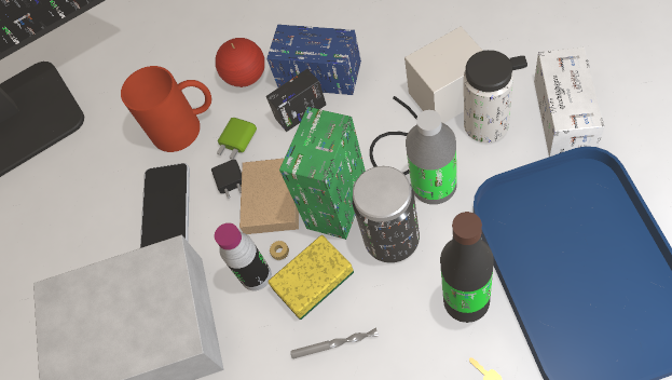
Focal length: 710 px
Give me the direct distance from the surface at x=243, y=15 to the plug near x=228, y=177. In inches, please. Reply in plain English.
I get 12.8 inches.
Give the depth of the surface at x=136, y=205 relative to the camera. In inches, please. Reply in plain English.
The depth is 41.8 inches.
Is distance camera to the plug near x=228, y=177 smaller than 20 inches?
No
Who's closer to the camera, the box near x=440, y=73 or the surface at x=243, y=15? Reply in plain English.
That's the box near x=440, y=73.
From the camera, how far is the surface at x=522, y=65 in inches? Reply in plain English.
Estimated at 41.7 inches.
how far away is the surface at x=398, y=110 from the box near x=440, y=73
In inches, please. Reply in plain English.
Around 4.4 inches.
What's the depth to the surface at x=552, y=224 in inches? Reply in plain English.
That's 37.0 inches.
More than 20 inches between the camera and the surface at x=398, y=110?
Yes
